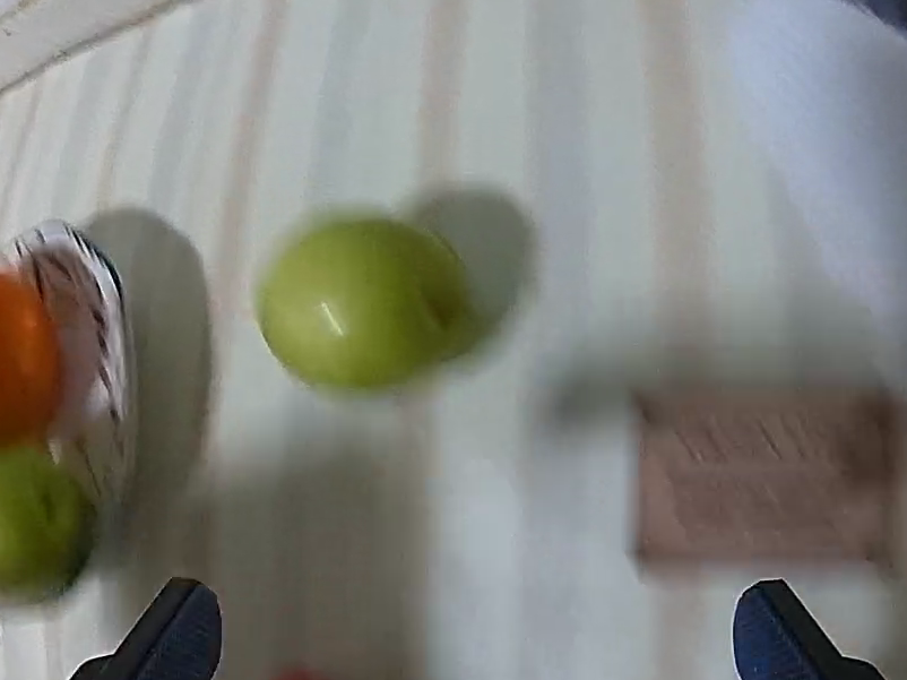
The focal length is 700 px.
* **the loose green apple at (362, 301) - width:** 56 mm
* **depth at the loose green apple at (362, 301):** 170 mm
